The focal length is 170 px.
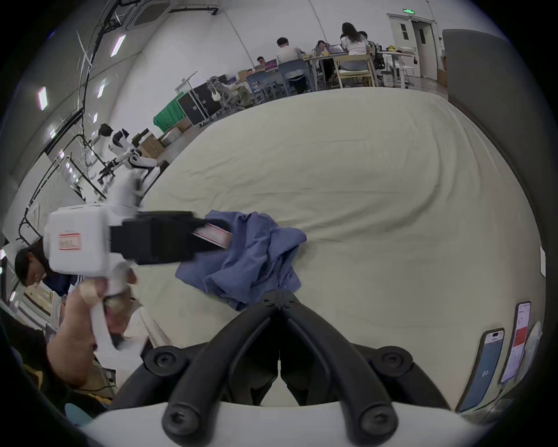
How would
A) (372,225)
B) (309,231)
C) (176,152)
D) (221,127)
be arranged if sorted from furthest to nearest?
(176,152) > (221,127) > (309,231) > (372,225)

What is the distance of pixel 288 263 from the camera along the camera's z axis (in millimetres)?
275

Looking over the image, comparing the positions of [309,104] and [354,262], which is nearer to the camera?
[354,262]

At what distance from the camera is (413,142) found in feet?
1.111

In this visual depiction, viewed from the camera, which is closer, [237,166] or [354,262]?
[354,262]

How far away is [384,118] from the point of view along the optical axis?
0.454 metres

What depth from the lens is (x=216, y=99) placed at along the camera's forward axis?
2.935m

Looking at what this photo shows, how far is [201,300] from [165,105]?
9.534 meters

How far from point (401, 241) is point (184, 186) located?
30.72 inches

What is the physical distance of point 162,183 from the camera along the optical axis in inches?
33.30

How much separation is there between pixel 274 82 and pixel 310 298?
12.435 feet

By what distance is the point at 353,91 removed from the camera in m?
0.734

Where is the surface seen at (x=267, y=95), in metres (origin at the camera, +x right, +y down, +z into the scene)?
(-0.266, -3.011, 3.136)

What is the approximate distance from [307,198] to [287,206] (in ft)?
0.152

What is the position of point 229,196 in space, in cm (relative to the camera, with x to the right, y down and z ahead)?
(-14.3, -7.8, 46.4)

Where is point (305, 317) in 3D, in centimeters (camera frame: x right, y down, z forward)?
(1.4, 5.0, 7.8)

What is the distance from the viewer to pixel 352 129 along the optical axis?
1.516 feet

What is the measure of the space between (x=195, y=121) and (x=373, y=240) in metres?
5.861

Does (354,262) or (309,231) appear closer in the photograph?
(354,262)

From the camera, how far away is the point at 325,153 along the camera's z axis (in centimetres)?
42.8

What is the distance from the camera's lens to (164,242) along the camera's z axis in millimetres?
118

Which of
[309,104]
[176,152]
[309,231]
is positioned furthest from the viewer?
[176,152]

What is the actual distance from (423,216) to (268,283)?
30.7cm
